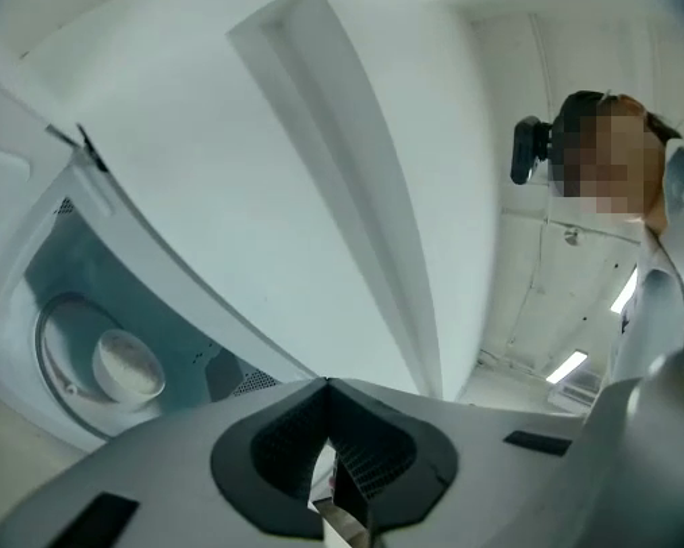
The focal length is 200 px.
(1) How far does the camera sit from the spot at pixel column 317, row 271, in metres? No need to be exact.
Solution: Estimated at 0.57 m.
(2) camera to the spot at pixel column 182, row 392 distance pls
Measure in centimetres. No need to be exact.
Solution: Estimated at 26 cm.
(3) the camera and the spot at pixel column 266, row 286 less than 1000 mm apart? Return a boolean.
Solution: true
